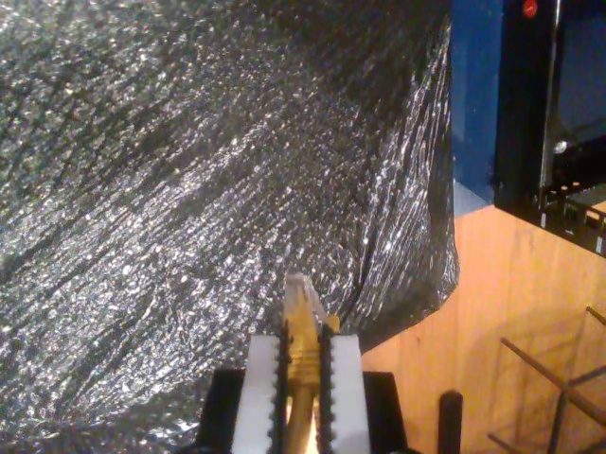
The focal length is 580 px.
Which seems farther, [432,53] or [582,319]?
[582,319]

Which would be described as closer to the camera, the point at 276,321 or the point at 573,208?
the point at 276,321

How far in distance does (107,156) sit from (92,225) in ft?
0.106

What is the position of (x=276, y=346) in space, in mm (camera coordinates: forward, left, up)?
(131, 8, -28)

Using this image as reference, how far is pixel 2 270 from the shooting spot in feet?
0.814

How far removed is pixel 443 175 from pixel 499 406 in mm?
1846

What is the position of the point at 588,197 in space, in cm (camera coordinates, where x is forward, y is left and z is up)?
(43.6, -20.9, 2.1)

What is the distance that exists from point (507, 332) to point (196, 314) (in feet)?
5.648

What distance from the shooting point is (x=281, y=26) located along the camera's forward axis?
27.2 centimetres

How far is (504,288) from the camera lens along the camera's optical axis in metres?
1.757

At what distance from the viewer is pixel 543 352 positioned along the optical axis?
6.516ft

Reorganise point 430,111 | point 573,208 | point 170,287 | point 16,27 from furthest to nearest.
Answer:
point 573,208
point 430,111
point 170,287
point 16,27

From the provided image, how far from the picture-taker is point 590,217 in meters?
0.396

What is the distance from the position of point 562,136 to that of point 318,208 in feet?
0.791

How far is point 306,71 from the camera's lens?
286 mm

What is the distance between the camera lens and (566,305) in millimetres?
1957

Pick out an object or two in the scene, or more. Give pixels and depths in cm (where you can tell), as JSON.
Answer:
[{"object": "blue box", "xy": [470, 95], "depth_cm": 38.9}, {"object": "crinkled black bubble-wrap sheet", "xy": [189, 190], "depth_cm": 27.6}, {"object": "thin yellow-orange network cable", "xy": [303, 356]}]

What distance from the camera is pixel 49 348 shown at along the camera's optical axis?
0.268 m
